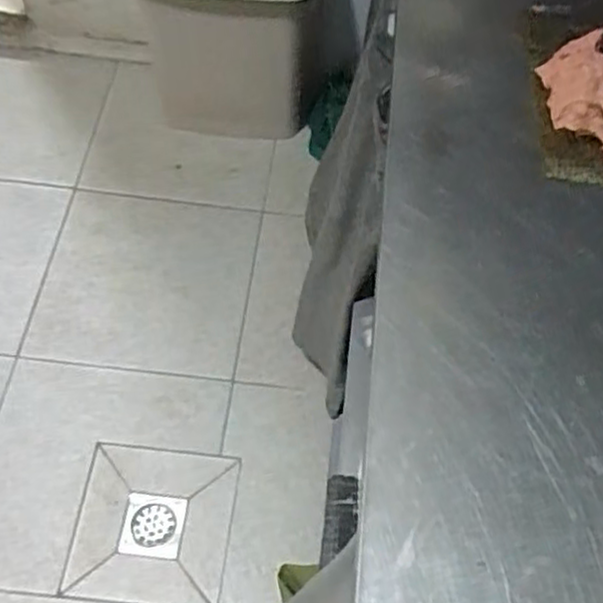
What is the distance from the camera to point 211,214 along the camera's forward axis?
155.7 centimetres

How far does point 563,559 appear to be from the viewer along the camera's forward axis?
428mm

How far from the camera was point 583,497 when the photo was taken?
44.5 centimetres

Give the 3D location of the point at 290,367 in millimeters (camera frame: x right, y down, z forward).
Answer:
(-19, 120, 1339)

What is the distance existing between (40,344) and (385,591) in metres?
1.111

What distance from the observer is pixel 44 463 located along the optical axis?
1276 millimetres

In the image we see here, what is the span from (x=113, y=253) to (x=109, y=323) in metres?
0.163

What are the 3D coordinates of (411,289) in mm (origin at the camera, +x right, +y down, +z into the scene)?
(79, -8, 518)

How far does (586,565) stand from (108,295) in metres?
1.159

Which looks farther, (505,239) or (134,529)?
(134,529)

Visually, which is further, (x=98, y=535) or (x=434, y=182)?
(x=98, y=535)

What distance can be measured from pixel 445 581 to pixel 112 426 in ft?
3.196

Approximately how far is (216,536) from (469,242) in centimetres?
84.8

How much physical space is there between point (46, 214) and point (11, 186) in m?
0.097

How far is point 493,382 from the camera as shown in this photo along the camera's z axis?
48.0 centimetres

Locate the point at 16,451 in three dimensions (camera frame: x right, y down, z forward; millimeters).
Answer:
(-485, 257, 1285)

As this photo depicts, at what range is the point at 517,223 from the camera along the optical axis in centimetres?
54.8

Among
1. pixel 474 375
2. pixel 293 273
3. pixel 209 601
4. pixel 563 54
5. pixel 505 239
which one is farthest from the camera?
pixel 293 273

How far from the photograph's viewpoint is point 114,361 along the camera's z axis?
1.367m

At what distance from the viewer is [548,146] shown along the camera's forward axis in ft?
1.903

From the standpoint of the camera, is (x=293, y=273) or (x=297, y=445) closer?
(x=297, y=445)

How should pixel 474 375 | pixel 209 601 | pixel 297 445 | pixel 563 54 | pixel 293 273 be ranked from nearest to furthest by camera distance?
pixel 474 375 → pixel 563 54 → pixel 209 601 → pixel 297 445 → pixel 293 273

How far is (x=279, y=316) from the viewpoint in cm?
139.8
